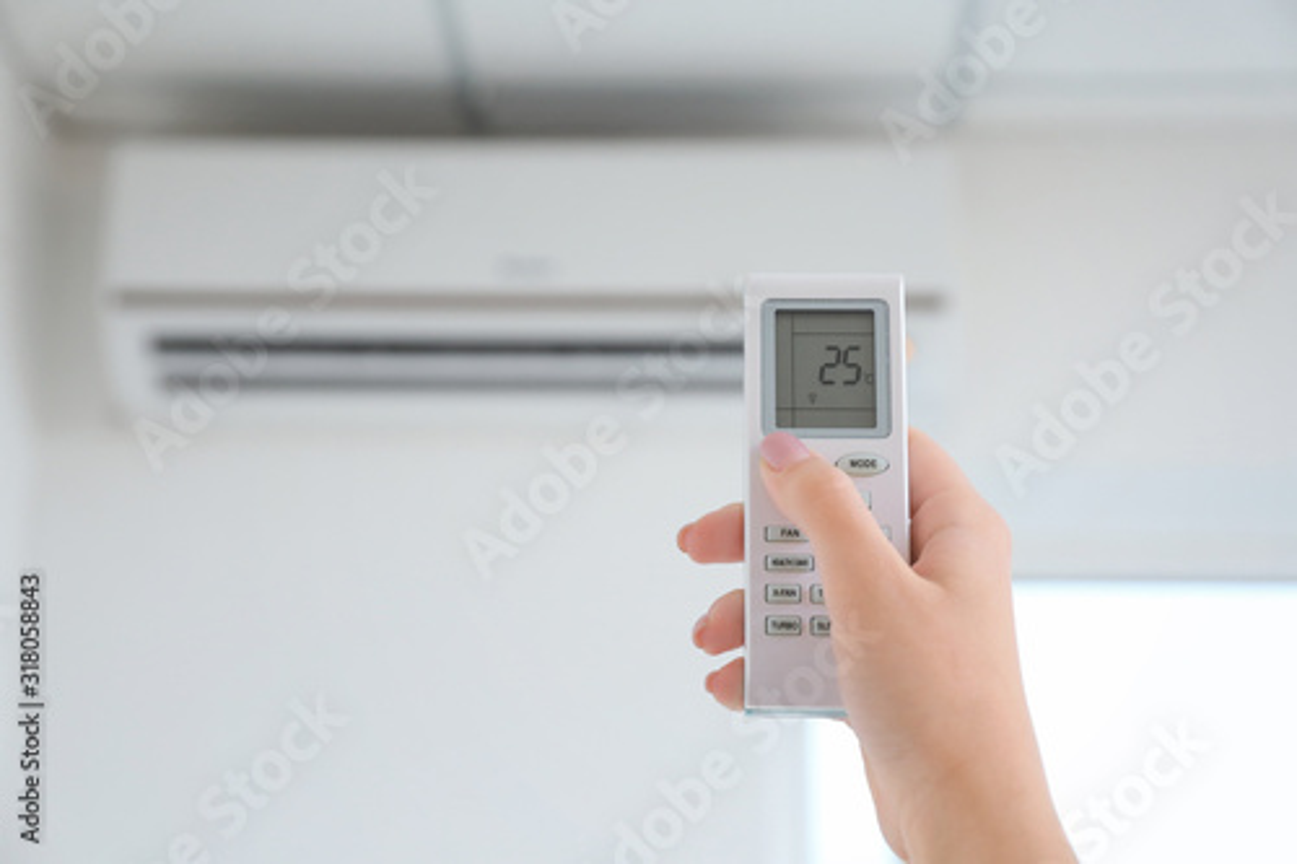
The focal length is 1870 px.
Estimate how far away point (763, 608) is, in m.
0.55
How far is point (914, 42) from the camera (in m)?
0.82
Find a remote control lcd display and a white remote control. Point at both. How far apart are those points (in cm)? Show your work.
Remote control lcd display: at (826, 369), depth ≈ 55.9 cm
White remote control: at (844, 424), depth ≈ 55.8 cm
Offset in the image plane ≈ 1.7 cm
Depth offset = 55.9 − 55.8 = 0.1 cm
Straight-line distance = √(offset in the image plane² + depth offset²) = √(1.7² + 0.1²) = 1.7 cm
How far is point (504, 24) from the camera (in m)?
0.81
